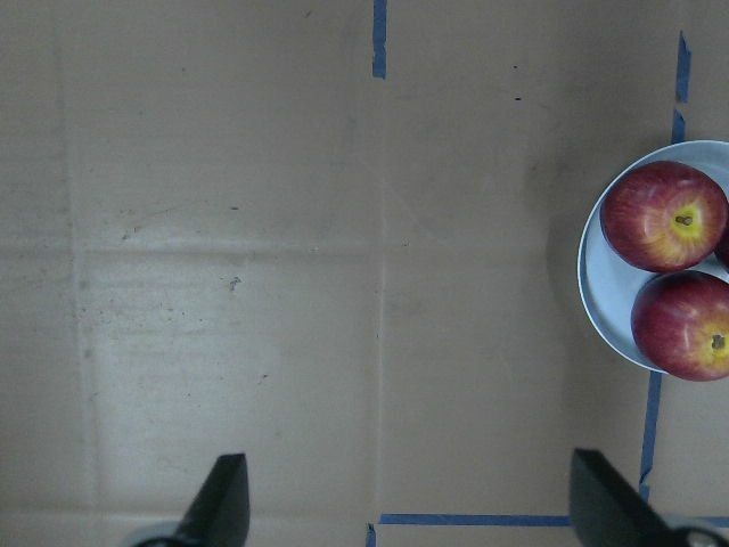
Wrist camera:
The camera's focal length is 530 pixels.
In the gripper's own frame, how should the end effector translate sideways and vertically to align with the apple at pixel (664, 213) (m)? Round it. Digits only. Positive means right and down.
+0.19, -0.08
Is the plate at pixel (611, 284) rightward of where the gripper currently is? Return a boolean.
True
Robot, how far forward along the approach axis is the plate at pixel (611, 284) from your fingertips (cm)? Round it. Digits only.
27
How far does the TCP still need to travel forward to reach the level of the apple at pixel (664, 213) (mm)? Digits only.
204
